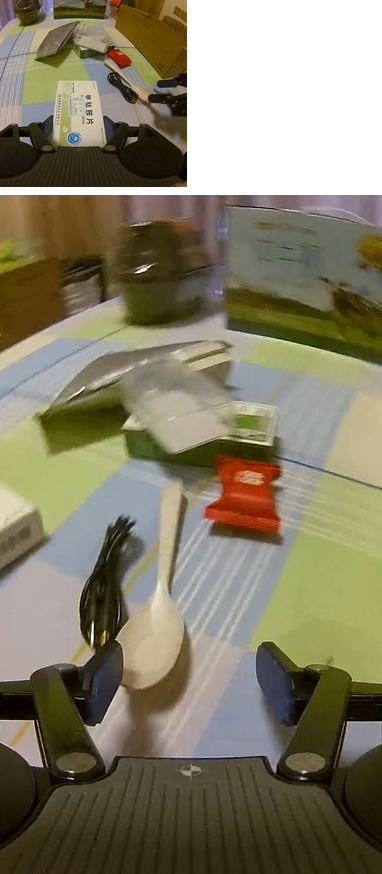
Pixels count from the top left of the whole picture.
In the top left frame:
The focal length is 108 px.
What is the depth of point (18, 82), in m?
0.22
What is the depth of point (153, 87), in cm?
23.9
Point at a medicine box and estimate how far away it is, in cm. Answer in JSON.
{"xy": [78, 113], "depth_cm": 14.5}
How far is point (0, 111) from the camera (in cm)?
17.1
